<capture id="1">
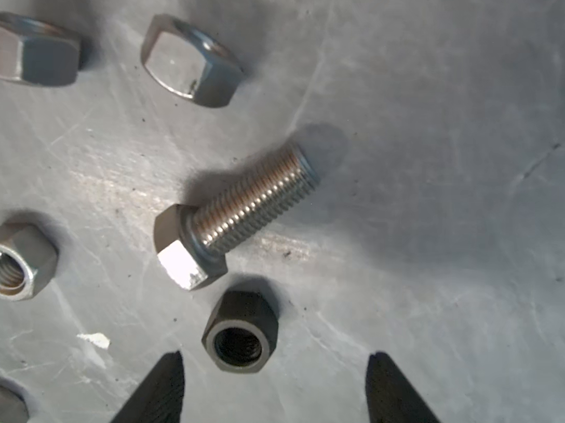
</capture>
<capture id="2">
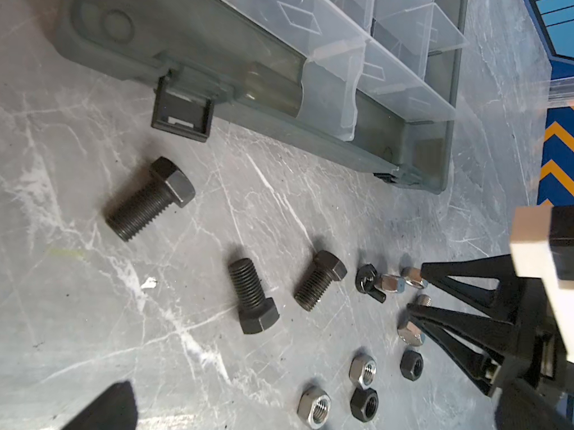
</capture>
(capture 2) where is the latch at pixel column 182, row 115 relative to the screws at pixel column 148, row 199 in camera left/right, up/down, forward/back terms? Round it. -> Right 2 centimeters, up 4 centimeters, back 1 centimeter.
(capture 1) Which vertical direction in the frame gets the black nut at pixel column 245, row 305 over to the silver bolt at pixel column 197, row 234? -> Up.
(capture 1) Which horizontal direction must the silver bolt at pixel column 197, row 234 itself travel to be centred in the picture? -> Right.
